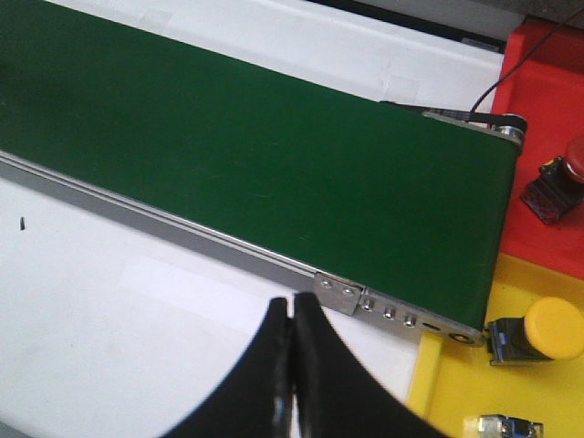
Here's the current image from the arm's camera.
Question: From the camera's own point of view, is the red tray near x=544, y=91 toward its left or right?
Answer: right

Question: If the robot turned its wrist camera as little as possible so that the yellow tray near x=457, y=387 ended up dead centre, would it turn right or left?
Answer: right

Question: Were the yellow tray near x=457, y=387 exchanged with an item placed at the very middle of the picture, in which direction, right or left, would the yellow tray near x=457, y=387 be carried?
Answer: left

